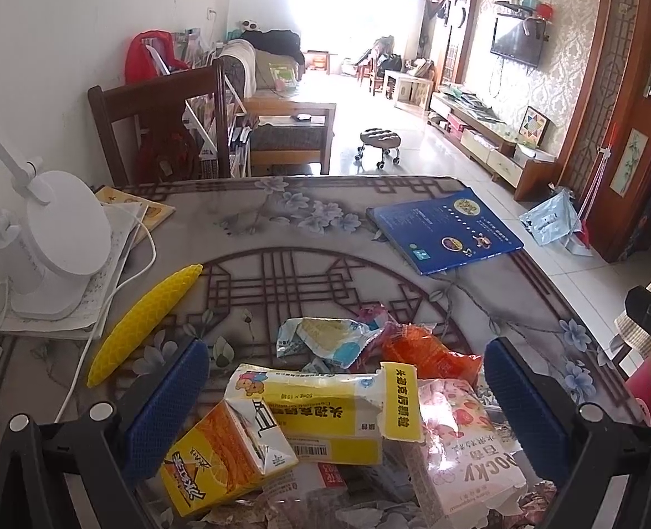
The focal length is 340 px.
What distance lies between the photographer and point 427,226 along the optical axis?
23.15 inches

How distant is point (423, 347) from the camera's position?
1.101 ft

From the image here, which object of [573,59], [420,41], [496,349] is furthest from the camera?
[420,41]

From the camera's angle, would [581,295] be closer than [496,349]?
No

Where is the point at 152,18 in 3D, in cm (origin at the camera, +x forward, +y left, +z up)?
(86.7, 64.2, 86.5)

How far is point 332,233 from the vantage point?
566 mm

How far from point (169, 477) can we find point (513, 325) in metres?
0.455

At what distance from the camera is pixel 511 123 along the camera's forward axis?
9.039 ft

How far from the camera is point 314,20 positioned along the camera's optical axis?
159.12 inches

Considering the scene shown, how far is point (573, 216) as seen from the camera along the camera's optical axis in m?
1.892

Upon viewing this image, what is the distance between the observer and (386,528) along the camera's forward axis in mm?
229

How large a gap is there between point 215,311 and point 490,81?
3732 mm

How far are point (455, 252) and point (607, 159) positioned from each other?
1911mm

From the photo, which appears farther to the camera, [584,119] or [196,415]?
[584,119]

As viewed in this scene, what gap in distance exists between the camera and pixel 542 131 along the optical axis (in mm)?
2341

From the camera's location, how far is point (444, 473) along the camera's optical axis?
177 mm

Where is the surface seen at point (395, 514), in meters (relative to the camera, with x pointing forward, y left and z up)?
(0.239, -0.057, -0.224)

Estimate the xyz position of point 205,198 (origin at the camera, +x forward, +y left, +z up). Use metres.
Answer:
(0.627, 0.235, 0.126)

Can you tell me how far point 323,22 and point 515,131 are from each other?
328.0 centimetres

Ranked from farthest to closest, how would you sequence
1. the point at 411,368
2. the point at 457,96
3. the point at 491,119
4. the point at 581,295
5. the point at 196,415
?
the point at 457,96, the point at 491,119, the point at 581,295, the point at 196,415, the point at 411,368

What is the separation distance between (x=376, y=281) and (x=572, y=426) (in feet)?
1.405

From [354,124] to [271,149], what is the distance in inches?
62.68

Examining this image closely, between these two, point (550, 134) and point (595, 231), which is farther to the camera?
point (550, 134)
